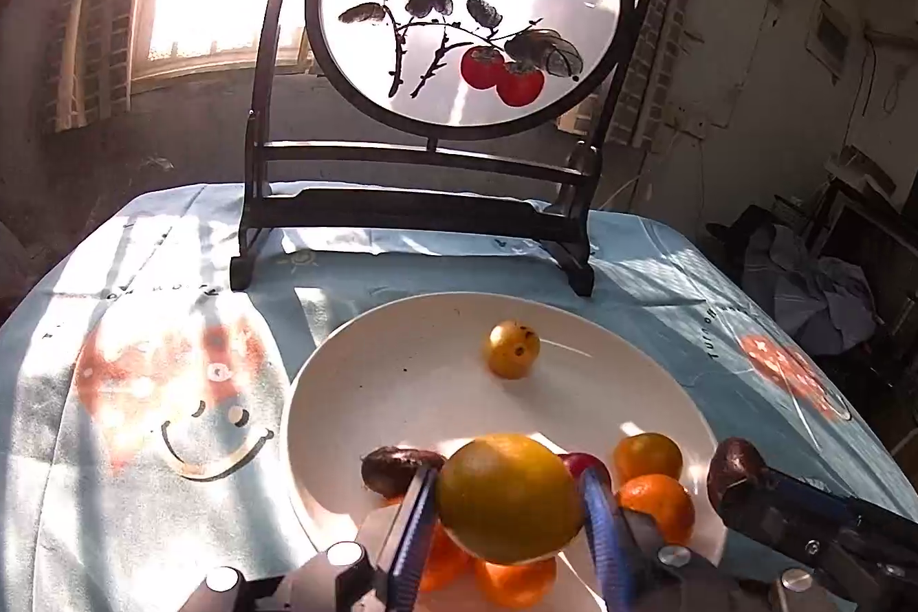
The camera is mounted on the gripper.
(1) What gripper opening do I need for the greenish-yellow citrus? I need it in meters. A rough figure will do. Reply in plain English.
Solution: roughly 0.04 meters
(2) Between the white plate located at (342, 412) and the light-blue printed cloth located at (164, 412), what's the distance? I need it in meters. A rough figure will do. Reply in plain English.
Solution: approx 0.12 meters
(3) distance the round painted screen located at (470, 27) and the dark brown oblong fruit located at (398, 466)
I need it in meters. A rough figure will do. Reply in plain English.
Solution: 0.37 meters or so.
